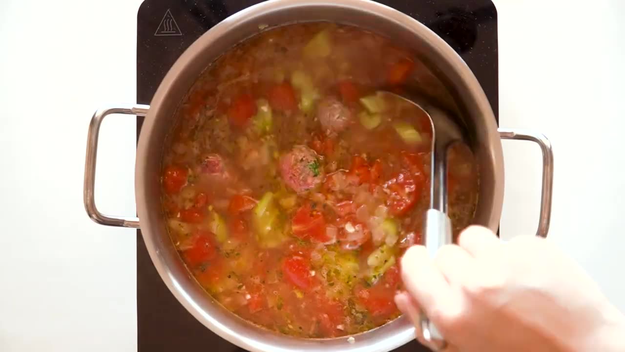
[INFO] physical length of the pot handle at (93, 166) (centimetres): 7
[INFO] the meatball at (301, 168) width across (centimetres): 3
[INFO] physical length of the diced zucchini at (267, 222) (centimetres): 4
[INFO] the ladle handle at (432, 245) camera range (centimetres): 38
[INFO] the diced zucchini at (267, 222) breadth (centimetres): 2
[INFO] the pot handle at (93, 166) distance from the meatball at (301, 168) (centimetres): 14
